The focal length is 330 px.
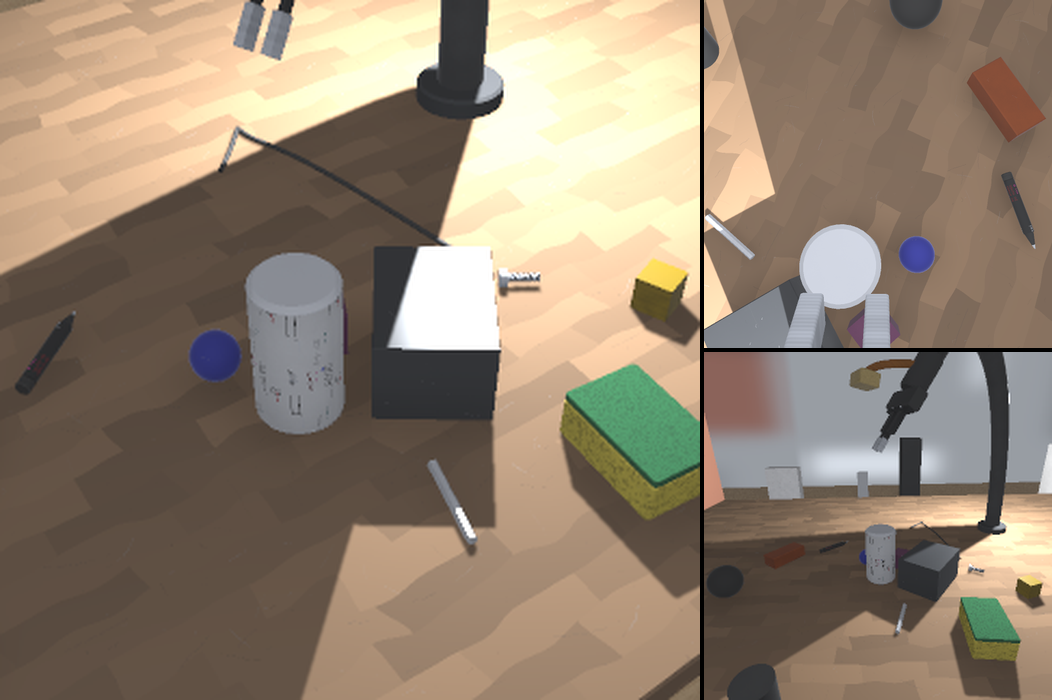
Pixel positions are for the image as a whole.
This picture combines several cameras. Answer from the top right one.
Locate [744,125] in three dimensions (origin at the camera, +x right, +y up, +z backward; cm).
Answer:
(-16.7, 6.1, -41.5)

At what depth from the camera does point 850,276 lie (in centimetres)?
26.0

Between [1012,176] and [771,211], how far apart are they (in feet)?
0.953

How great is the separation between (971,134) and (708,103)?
33.7 cm

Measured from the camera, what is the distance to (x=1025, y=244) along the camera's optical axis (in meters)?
0.384

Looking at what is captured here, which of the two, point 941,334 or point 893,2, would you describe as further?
point 893,2

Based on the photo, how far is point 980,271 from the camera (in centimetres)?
37.7

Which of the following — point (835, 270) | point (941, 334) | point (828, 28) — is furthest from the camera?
point (828, 28)

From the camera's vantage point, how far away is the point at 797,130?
0.413 metres

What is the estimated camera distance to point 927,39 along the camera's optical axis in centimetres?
43.9

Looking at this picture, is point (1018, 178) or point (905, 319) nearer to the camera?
point (905, 319)

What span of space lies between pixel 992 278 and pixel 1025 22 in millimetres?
342

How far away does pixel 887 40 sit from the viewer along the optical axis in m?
0.439

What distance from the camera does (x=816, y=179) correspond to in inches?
15.76

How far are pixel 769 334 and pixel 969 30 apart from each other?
0.431 meters

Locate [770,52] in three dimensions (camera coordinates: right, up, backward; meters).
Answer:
(-0.142, 0.160, -0.435)

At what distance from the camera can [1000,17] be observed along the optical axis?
44.6 centimetres
